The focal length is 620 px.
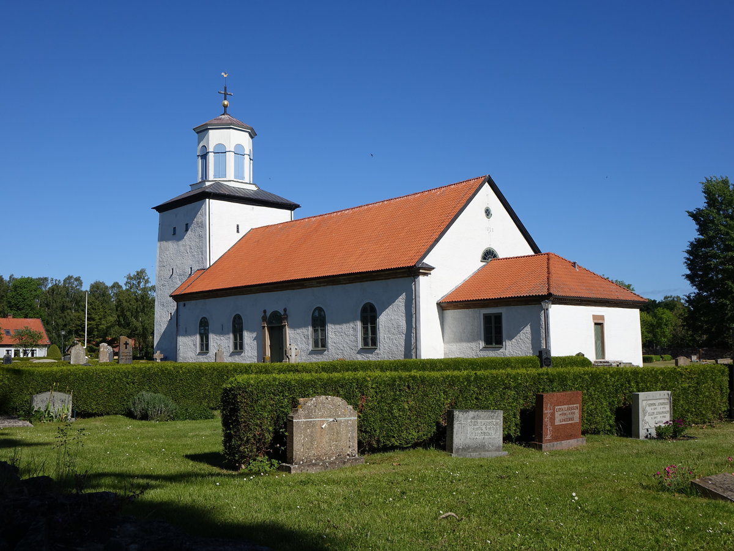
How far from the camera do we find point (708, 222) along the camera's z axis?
4800cm

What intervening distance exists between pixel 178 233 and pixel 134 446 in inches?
1063

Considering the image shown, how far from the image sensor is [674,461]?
1005 centimetres

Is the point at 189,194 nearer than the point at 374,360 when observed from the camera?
No

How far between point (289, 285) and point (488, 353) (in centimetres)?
961

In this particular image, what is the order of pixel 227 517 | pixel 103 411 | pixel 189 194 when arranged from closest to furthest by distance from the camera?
pixel 227 517 → pixel 103 411 → pixel 189 194

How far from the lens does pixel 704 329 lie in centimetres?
4741

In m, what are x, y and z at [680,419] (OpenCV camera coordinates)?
(7.19, 3.31, 14.30)

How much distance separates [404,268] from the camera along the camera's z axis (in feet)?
76.1

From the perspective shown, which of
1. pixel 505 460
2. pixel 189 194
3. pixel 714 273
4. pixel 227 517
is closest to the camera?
pixel 227 517

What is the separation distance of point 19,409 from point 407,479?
14.2 meters

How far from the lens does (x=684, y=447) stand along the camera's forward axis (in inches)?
459

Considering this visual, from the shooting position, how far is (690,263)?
48688mm

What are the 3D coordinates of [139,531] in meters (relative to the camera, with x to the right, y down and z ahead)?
(-1.66, 1.86, 4.54)

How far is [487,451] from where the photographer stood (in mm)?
11203

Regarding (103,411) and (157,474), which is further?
(103,411)

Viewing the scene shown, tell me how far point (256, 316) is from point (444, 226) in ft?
35.1

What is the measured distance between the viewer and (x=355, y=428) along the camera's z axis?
33.9 feet

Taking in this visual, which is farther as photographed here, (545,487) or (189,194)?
(189,194)

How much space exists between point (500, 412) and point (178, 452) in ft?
19.6

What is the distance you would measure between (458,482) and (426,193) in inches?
816

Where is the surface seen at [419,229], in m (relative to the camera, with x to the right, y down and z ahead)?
(2.16, -1.86, 25.39)

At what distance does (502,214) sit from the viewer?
27000 mm
